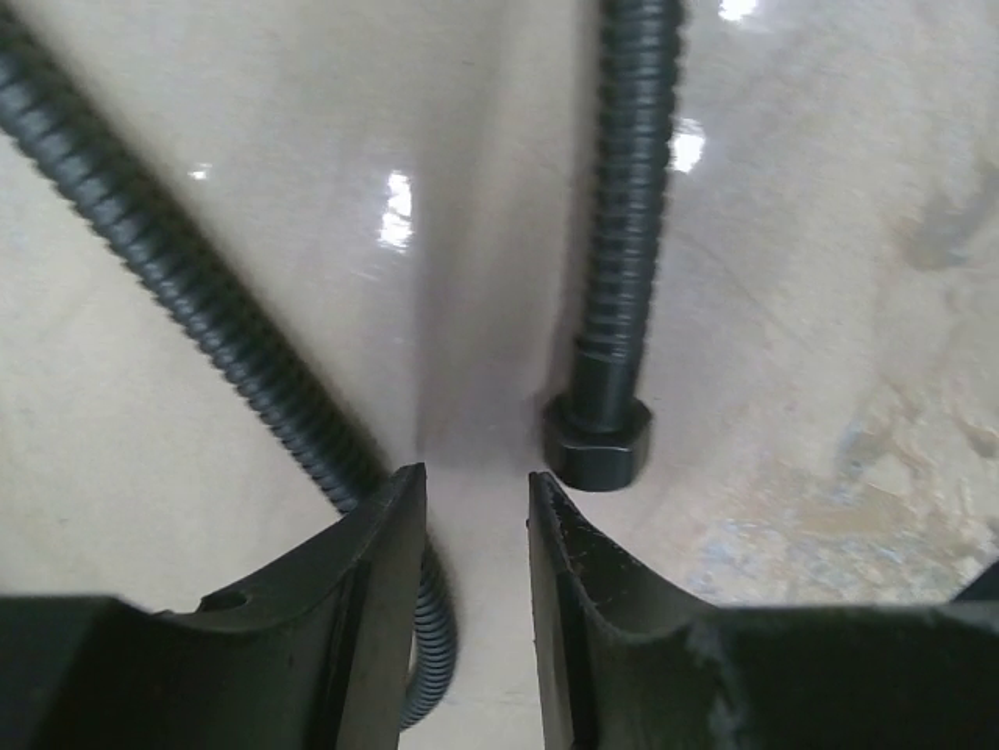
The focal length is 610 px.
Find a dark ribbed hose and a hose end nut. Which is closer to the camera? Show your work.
Dark ribbed hose: pixel (640, 30), depth: about 9.2 cm
Hose end nut: pixel (595, 461), depth: about 13.0 cm
Depths: 9.2 < 13.0
Closer: dark ribbed hose
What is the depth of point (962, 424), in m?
0.139
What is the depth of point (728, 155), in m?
0.109
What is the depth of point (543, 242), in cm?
12.0
